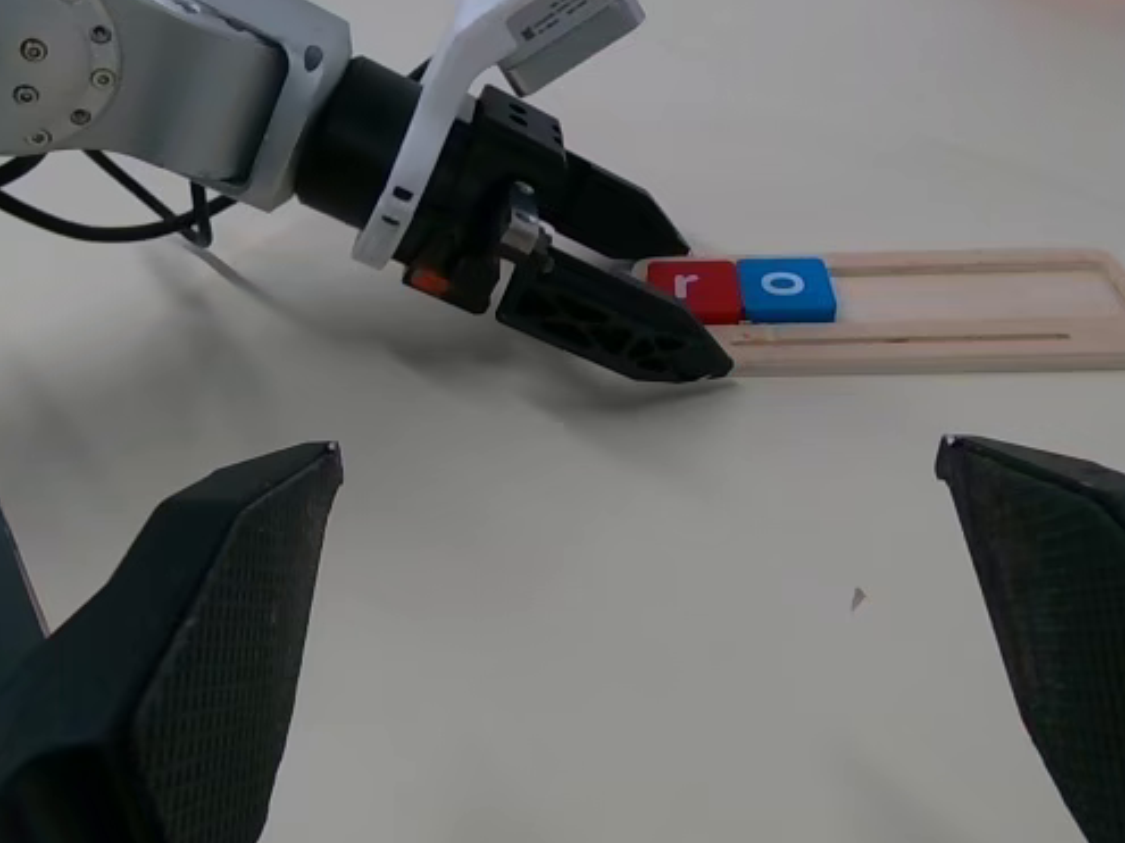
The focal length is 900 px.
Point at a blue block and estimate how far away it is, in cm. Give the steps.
Position in the image: (782, 289)
Endpoints: (742, 290), (832, 290)
Size in the image = 832 − 742 = 90 px
Real size ≈ 3.0 cm
Depth = focal length × real size / size in the image = 900 × 3.0 / 90 = 30.0 cm
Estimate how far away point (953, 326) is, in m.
0.29
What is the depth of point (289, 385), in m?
0.30
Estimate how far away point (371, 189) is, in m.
0.26
